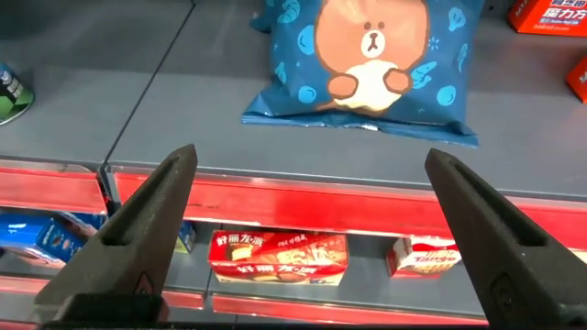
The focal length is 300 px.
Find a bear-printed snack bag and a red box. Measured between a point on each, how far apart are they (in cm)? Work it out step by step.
Bear-printed snack bag: at (371, 55), depth ≈ 22.6 cm
Red box: at (253, 257), depth ≈ 52.3 cm
Difference in the image plane ≈ 27.6 cm
Depth difference = 52.3 - 22.6 = 29.7 cm
Total distance = √(difference in the image plane² + depth difference²) = √(27.6² + 29.7²) = 40.5 cm
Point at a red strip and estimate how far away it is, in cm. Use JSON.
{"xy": [231, 305], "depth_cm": 60.0}
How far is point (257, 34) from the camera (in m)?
0.380
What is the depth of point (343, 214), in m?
0.256
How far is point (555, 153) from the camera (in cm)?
27.1
